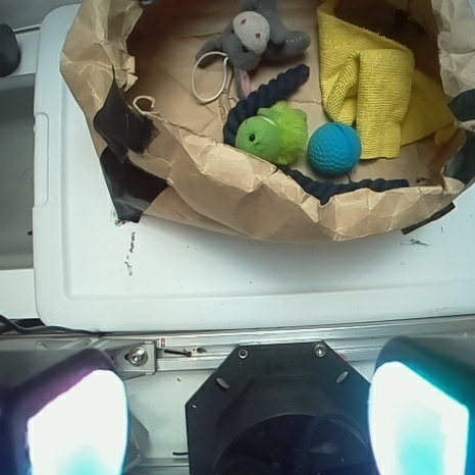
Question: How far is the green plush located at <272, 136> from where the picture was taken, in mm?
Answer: The green plush located at <272, 136> appears at a camera distance of 246 millimetres.

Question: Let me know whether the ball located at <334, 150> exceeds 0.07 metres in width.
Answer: no

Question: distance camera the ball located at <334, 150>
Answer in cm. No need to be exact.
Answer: The estimated depth of the ball located at <334, 150> from the camera is 25 centimetres.

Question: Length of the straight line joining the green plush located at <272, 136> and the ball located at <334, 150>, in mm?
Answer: Taking depth into account, the green plush located at <272, 136> and the ball located at <334, 150> are 48 millimetres apart.

